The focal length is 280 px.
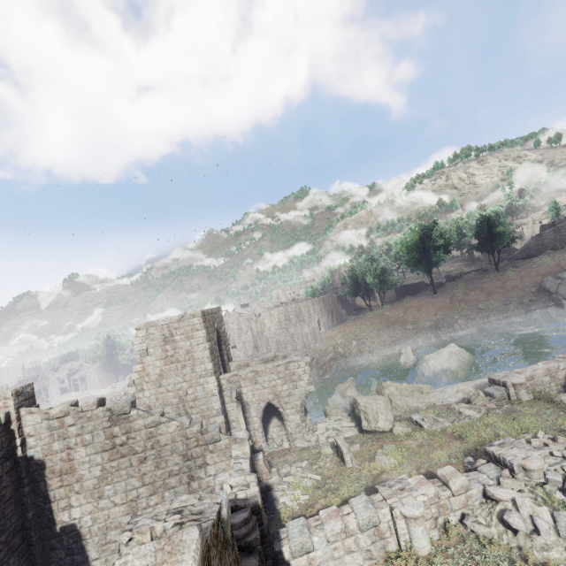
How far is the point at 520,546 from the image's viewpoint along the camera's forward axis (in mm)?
8188

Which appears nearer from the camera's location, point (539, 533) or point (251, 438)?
point (539, 533)

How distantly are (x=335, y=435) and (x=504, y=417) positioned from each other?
29.4 ft

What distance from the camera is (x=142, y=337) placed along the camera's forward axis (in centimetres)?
1783

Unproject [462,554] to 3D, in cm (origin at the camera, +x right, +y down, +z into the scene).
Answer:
(543, 817, 853)

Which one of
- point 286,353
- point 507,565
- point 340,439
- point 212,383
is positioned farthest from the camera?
point 286,353

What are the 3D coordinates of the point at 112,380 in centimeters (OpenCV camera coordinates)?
(-4726, 2713, 7856)

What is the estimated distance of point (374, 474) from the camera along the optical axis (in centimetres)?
1287

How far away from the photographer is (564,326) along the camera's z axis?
1268 inches

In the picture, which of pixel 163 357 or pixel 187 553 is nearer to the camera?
pixel 187 553

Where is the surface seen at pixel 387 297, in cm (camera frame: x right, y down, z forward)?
(2567, 357, 6931)

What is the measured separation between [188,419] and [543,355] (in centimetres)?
3331

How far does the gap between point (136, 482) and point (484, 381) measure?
2090cm

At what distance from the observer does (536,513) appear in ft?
28.3

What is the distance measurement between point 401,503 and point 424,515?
0.78 meters

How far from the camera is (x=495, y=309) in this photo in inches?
1563

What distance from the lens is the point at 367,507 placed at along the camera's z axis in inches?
368

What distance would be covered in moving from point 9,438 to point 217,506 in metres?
12.7

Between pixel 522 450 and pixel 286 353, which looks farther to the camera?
pixel 286 353

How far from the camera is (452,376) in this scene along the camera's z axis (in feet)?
90.8

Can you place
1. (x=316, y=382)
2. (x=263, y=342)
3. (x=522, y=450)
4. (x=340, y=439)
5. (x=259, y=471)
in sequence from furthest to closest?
(x=263, y=342)
(x=316, y=382)
(x=340, y=439)
(x=259, y=471)
(x=522, y=450)

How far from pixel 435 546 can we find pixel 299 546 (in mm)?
4279

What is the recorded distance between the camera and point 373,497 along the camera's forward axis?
9.82 meters
